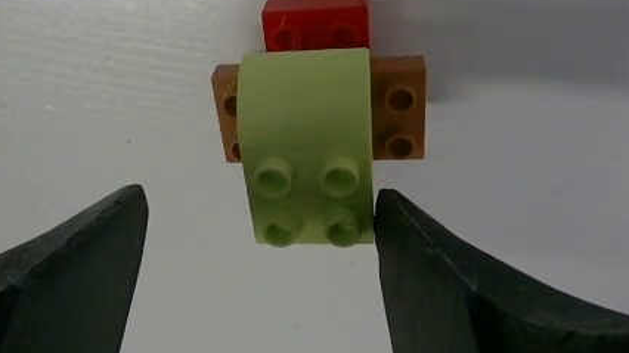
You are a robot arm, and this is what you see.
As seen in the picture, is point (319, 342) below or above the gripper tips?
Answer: In the picture, point (319, 342) is below the gripper tips.
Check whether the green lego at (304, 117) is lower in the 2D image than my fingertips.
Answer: No.
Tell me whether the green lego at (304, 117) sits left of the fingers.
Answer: no
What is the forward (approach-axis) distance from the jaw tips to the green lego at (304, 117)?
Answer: The forward offset of the green lego at (304, 117) from the gripper's fingertips along the tool axis is 8 millimeters.
